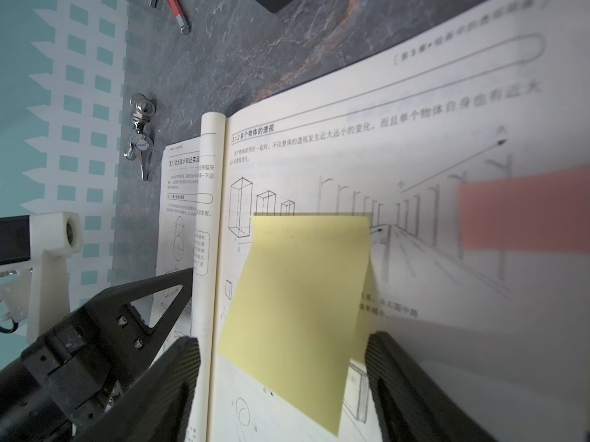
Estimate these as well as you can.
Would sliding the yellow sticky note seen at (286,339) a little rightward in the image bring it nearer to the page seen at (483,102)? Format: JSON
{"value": "yes"}
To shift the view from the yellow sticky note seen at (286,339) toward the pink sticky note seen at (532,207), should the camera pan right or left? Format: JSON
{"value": "right"}
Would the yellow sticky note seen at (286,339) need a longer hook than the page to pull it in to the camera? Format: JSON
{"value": "yes"}
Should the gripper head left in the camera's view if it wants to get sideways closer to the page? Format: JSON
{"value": "no"}
